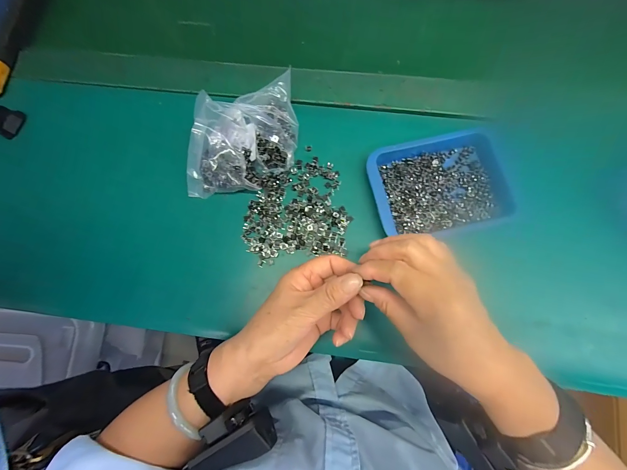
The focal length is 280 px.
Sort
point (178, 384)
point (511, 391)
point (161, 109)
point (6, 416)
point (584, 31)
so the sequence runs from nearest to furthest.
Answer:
point (511, 391) → point (178, 384) → point (6, 416) → point (161, 109) → point (584, 31)

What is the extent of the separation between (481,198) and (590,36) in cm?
87.6

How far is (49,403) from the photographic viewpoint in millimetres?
347

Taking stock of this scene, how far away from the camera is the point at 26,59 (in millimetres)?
410

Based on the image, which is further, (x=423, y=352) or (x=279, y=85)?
(x=279, y=85)

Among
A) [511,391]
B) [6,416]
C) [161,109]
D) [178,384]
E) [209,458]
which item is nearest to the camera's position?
[511,391]

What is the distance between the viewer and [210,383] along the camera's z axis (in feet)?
0.78

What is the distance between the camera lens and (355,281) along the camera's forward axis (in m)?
0.23

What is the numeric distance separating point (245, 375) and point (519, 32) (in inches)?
45.49

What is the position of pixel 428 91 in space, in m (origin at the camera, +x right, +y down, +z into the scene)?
(0.148, -0.185, 0.359)

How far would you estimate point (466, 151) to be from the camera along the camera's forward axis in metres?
0.34

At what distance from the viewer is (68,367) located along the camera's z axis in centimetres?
64.4

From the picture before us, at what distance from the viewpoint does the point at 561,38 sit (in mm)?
806

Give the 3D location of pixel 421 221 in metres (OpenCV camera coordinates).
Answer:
(0.124, -0.015, 0.322)

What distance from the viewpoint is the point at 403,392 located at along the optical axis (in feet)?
1.39

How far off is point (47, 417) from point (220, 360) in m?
0.27

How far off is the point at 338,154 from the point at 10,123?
43.2cm

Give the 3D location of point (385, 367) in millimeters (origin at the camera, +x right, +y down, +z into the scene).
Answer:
(115, 213, 446)

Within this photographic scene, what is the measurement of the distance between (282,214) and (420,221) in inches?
6.34

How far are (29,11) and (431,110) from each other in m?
0.59

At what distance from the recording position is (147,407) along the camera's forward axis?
26.0 cm

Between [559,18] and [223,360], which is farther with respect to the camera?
[559,18]

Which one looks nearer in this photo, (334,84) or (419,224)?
(419,224)
